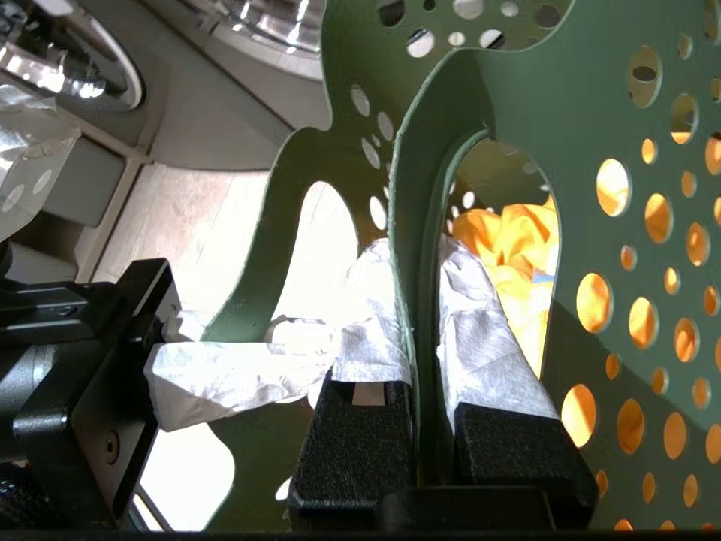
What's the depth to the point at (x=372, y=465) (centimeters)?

Around 7.1 cm

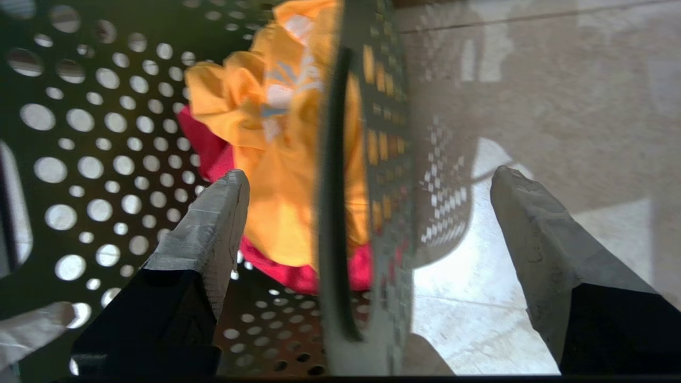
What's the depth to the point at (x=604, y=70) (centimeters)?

Around 35.8 cm

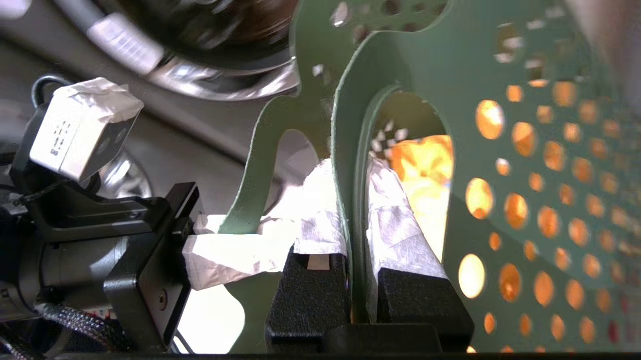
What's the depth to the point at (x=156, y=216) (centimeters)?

Around 17.6 cm

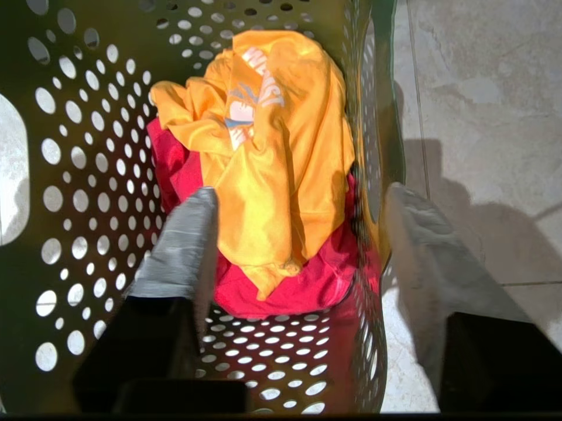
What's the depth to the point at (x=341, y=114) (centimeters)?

Around 41.0 cm

